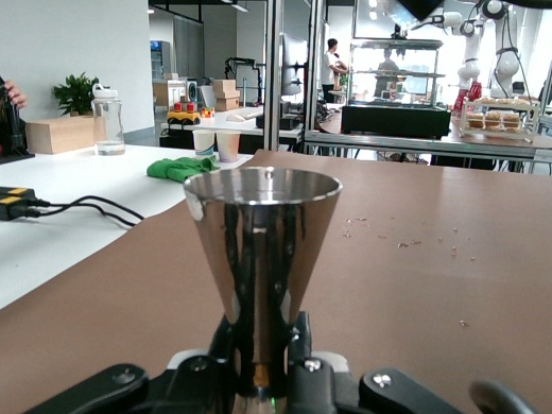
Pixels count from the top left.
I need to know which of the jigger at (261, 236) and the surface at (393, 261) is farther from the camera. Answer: the surface at (393, 261)
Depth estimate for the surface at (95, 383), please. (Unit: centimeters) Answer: about 11.1 centimeters
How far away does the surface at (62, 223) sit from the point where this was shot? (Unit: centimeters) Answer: about 70.8 centimeters
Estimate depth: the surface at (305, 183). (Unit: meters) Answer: about 0.144 meters
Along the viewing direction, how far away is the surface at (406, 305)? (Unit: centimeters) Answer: about 46.8 centimeters
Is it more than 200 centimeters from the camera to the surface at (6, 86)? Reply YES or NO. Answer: NO
